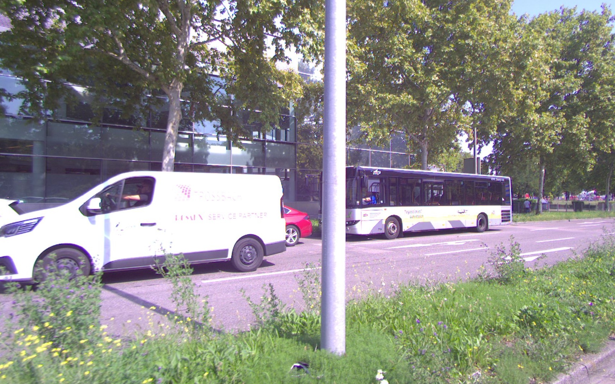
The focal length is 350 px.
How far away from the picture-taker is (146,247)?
597 cm

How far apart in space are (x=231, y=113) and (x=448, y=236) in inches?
457

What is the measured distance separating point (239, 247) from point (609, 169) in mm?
49637

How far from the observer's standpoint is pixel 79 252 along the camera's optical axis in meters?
5.42

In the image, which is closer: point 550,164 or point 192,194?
point 192,194

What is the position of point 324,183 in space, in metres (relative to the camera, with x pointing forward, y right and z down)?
(2.48, 0.12, -0.06)

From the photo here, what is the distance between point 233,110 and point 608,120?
24.9m

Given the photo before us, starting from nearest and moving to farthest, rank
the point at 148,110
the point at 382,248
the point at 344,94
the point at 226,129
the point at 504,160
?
1. the point at 344,94
2. the point at 382,248
3. the point at 226,129
4. the point at 148,110
5. the point at 504,160

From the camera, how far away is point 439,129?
22032 millimetres

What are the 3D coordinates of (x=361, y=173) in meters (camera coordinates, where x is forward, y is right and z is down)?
(12.44, 1.93, -0.64)

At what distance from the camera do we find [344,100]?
2.47 metres

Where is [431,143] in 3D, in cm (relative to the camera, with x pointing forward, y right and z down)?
(2095, 741, -279)

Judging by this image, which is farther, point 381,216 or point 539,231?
point 539,231

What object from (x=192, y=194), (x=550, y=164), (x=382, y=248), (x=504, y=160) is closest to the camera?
(x=192, y=194)

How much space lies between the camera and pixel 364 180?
12.4m

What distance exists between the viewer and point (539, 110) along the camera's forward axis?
84.2ft

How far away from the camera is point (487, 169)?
31.2 m

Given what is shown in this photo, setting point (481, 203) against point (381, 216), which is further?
point (481, 203)

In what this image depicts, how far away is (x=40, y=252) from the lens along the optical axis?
527cm

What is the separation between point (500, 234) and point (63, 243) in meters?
14.9

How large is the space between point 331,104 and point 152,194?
16.7 ft

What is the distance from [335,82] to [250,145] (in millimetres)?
31026

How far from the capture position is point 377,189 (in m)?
13.6
